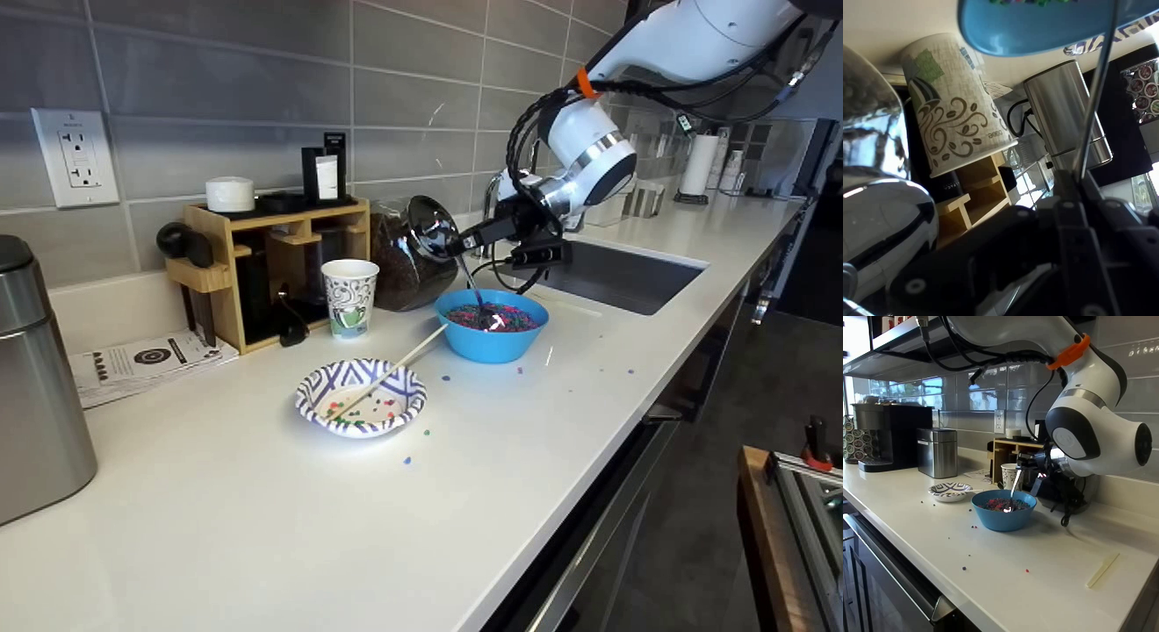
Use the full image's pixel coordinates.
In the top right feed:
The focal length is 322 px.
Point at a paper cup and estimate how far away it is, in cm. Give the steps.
Location: (959, 109)
Endpoints: (925, 37), (974, 161)
Apparent size = sqrt((974 - 925)**2 + (161 - 37)**2) = 133 px
True size ~ 11.3 cm
Distance from the camera = focal length * true size / apparent size = 322 * 11.3 / 133 = 27.4 cm
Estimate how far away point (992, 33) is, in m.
0.15
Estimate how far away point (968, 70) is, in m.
0.29
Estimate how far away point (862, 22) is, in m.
0.22
